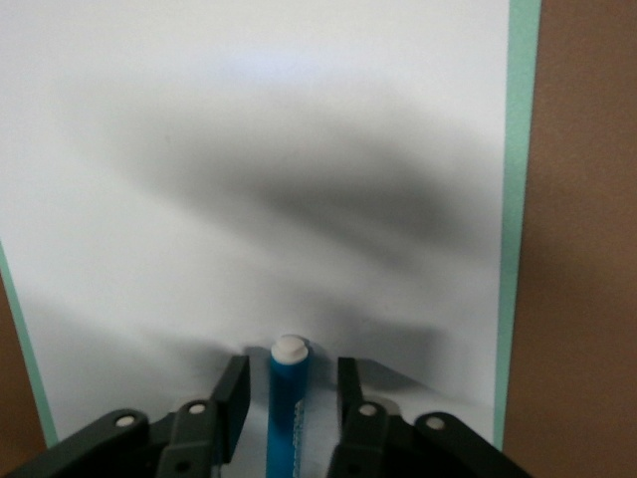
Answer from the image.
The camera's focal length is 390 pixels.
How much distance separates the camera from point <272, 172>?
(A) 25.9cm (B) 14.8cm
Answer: (B) 14.8cm
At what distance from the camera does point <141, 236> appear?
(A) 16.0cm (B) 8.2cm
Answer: (A) 16.0cm
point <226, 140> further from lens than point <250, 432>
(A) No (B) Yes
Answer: (A) No
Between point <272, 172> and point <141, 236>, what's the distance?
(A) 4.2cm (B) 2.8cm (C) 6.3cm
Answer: (C) 6.3cm
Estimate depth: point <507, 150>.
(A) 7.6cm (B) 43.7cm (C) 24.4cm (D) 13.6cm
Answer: (D) 13.6cm
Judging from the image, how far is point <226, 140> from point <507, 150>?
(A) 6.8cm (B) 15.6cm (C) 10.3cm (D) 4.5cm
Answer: (C) 10.3cm
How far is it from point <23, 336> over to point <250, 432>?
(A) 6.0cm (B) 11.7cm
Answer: (B) 11.7cm
